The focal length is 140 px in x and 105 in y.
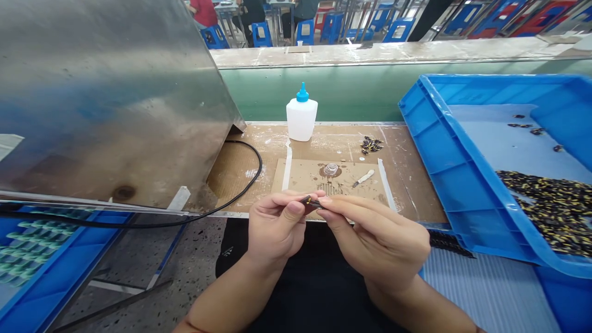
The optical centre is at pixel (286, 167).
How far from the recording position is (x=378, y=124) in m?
0.508

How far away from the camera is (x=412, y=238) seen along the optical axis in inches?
4.69

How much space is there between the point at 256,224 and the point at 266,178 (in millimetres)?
219

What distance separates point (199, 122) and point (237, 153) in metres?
0.178

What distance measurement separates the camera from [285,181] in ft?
1.270

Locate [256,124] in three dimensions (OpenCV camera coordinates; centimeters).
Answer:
(-10.9, -21.0, 52.9)

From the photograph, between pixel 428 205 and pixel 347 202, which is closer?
pixel 347 202

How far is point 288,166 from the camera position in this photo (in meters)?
0.412

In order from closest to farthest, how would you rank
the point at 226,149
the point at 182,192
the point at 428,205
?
the point at 182,192
the point at 428,205
the point at 226,149

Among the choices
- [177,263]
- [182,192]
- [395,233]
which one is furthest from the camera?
[177,263]

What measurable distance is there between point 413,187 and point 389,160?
110 mm

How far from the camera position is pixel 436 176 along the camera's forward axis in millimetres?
359

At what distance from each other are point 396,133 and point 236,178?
1.781 feet

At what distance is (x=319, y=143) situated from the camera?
460 millimetres

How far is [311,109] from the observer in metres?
0.354

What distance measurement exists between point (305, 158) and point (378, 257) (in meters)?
0.330

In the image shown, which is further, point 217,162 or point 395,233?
point 217,162

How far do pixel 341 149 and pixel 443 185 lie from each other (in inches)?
10.33

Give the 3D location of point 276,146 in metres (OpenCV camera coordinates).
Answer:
(-0.032, -0.090, 0.461)

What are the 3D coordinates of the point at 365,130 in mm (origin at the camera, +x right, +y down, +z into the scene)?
(266, -168, 487)

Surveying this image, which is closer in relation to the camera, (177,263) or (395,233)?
(395,233)

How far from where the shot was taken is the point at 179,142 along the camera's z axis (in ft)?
0.795

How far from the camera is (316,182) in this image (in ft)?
1.244
